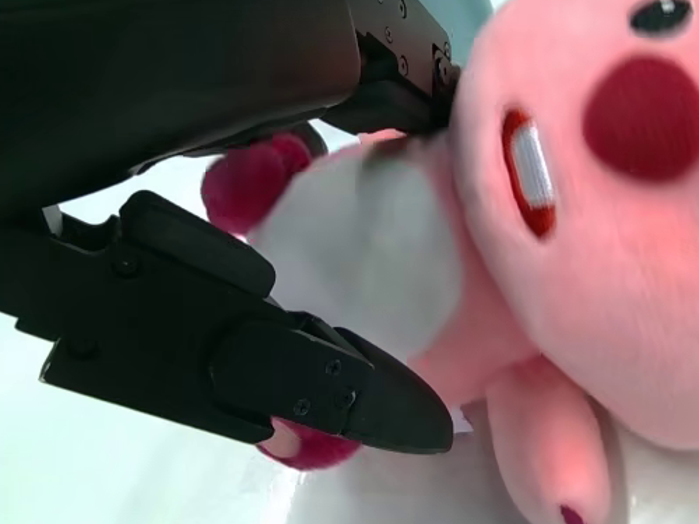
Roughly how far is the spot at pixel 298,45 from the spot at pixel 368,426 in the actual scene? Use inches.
3 inches.
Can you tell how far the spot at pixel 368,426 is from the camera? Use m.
0.11 metres.
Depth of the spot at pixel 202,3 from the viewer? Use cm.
7 centimetres.
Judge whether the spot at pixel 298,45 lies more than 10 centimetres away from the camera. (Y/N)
N.
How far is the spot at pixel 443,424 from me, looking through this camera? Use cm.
12 centimetres.
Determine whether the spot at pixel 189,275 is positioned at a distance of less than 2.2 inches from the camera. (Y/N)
N.
